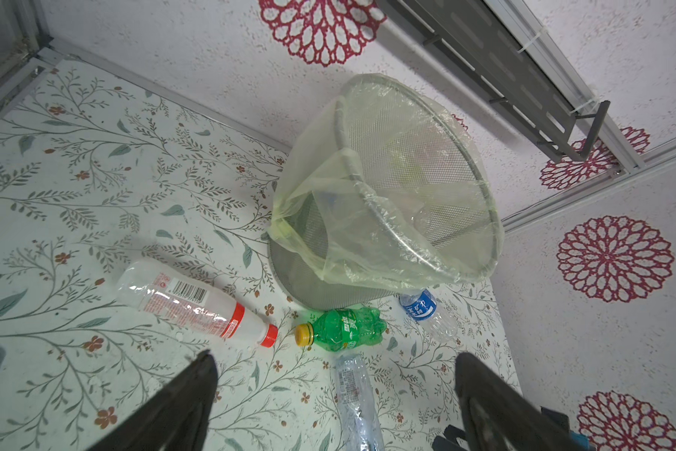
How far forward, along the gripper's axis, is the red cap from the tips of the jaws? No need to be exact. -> 19 cm
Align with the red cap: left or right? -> left
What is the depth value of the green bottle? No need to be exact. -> 40 cm
